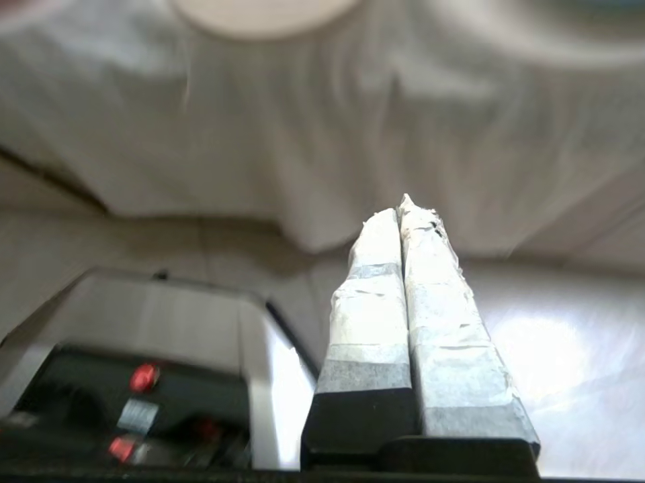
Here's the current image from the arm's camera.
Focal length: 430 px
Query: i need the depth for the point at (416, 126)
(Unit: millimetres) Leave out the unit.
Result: 380
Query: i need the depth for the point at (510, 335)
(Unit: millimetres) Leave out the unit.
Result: 715
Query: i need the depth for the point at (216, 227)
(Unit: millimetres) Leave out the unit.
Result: 853
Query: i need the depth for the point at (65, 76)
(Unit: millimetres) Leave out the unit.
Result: 413
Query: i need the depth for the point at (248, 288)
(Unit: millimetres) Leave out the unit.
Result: 821
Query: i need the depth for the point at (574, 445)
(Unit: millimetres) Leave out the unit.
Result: 655
